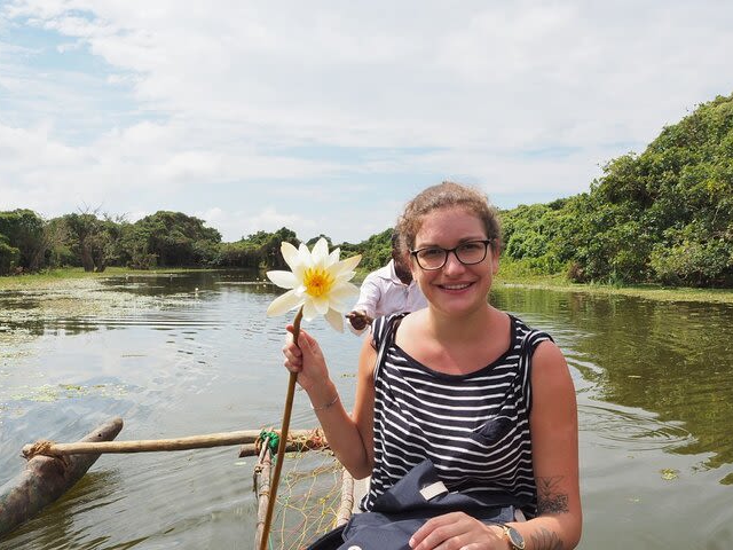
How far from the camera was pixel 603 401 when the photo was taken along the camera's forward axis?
24.2 ft

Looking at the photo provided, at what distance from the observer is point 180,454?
231 inches

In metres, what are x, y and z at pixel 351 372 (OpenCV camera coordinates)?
(-0.25, 1.60, 9.64)

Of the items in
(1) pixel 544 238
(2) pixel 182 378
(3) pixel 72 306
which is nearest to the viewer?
(2) pixel 182 378

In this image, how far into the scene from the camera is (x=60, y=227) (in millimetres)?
43906

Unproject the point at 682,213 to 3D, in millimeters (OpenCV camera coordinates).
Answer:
(11341, -2203, 21575)

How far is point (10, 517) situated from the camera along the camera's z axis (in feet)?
13.4

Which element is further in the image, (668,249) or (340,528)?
(668,249)

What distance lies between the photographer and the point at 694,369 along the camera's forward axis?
28.2 feet

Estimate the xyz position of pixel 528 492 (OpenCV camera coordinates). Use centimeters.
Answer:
(43, 58, 159)

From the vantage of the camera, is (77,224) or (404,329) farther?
(77,224)

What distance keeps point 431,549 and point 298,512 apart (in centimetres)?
356

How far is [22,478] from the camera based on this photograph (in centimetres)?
440

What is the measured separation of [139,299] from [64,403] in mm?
14656

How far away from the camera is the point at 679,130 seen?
23335 millimetres

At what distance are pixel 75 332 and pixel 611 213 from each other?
19.5 m

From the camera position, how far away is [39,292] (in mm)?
24329

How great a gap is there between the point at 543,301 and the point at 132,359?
13.4 metres

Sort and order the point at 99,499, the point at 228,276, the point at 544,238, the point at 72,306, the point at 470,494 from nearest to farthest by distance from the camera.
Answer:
the point at 470,494, the point at 99,499, the point at 72,306, the point at 544,238, the point at 228,276

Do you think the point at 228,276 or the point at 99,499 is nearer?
the point at 99,499

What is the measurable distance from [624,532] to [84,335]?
1171cm

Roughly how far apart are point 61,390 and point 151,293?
17249mm

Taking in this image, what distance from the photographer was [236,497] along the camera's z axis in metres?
4.88
